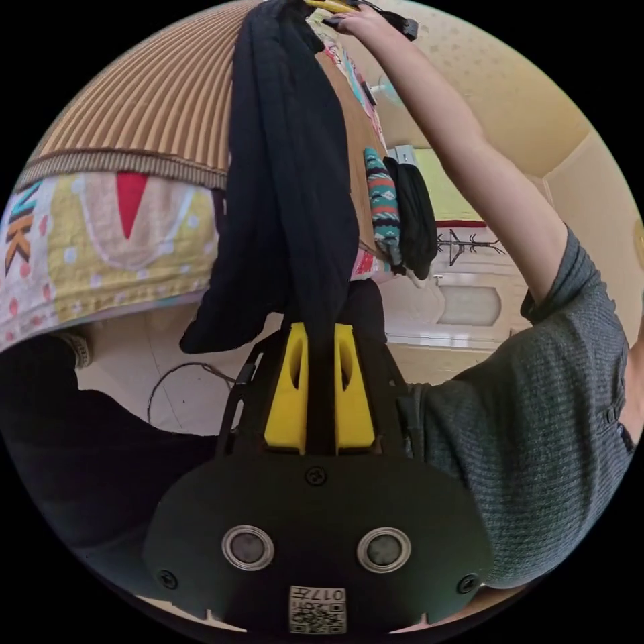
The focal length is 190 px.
The depth of the point at (451, 329) is two thousand four hundred seventy-three millimetres.
Relative to the camera, the point at (401, 201) sits at a depth of six hundred forty-seven millimetres.
Measured point to point, the point at (410, 265) and the point at (479, 310) are two thousand three hundred four millimetres apart.
